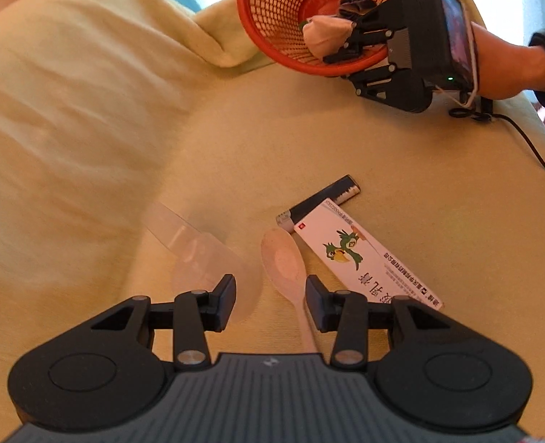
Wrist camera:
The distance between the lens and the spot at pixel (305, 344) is 18.4 cm.
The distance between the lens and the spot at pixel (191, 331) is 7.3 cm.
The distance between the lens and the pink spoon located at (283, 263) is 21.9 cm.
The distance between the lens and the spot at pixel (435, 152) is 21.2 cm.
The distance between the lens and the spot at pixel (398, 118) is 25.2 cm.
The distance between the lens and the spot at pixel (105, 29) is 26.7 cm.
